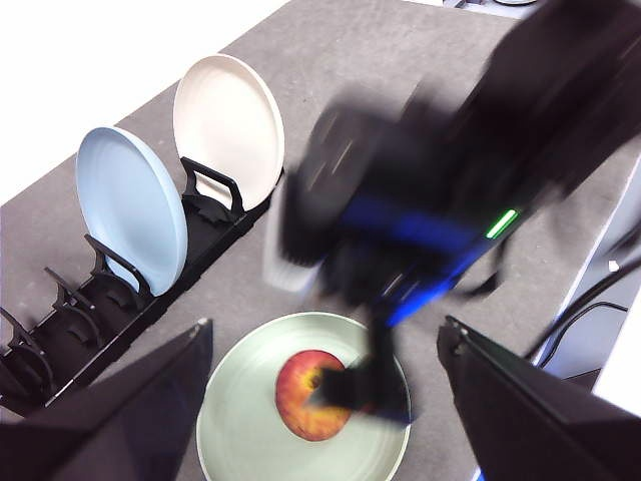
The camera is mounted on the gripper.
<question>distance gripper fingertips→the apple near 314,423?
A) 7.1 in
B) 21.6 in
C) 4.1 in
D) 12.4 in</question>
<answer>D) 12.4 in</answer>
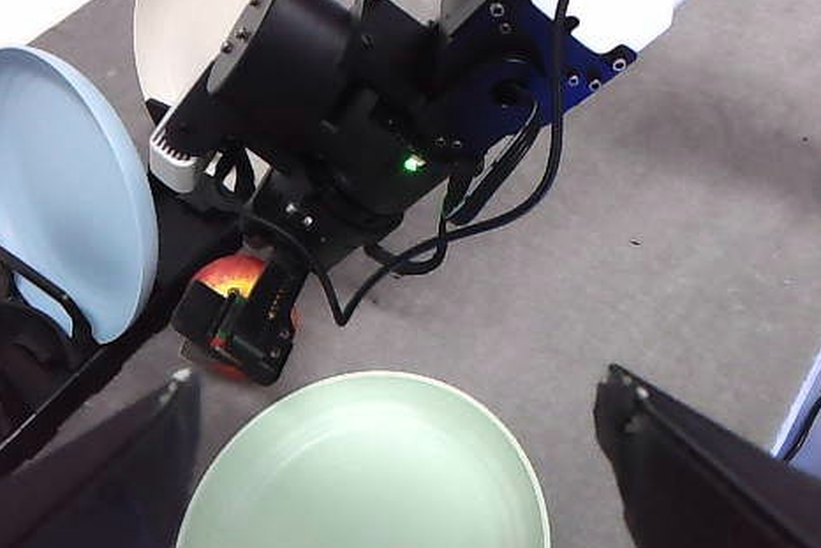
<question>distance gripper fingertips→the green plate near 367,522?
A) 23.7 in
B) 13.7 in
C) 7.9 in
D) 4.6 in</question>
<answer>B) 13.7 in</answer>
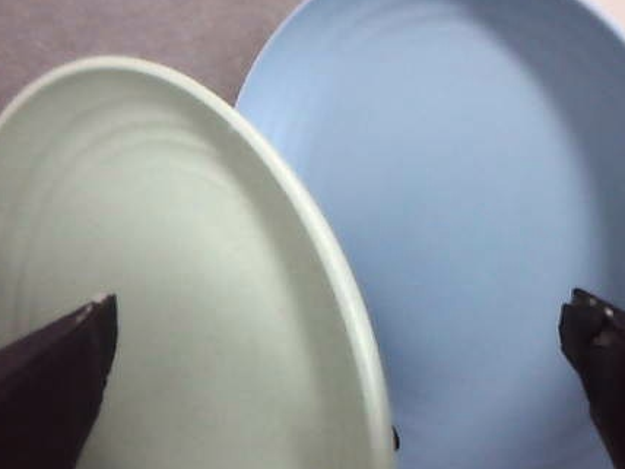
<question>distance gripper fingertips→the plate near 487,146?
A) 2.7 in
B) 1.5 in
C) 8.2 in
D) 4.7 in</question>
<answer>D) 4.7 in</answer>
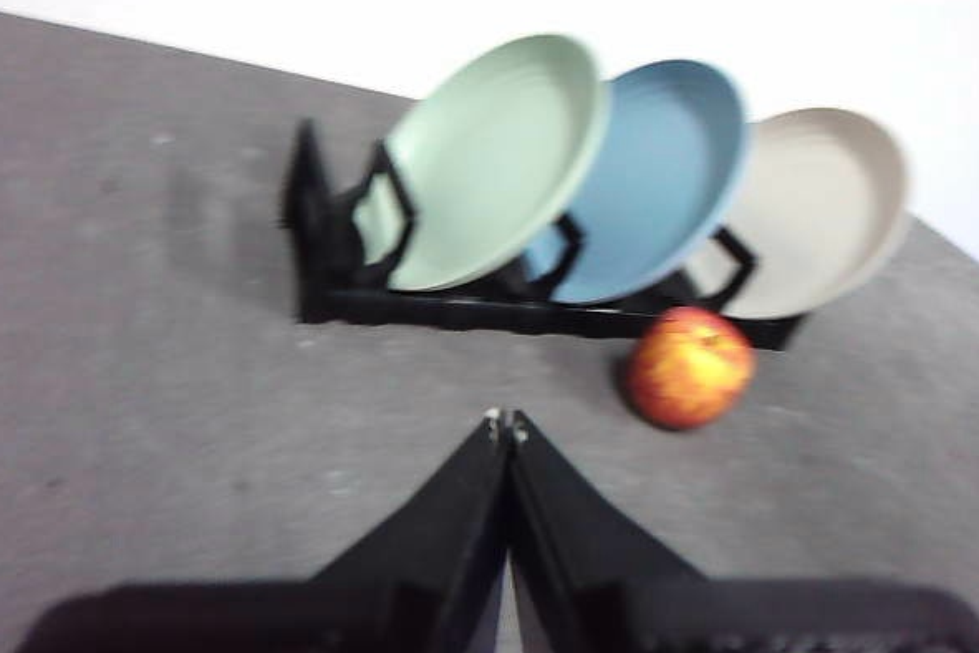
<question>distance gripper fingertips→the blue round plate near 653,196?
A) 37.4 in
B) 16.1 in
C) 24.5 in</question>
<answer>B) 16.1 in</answer>
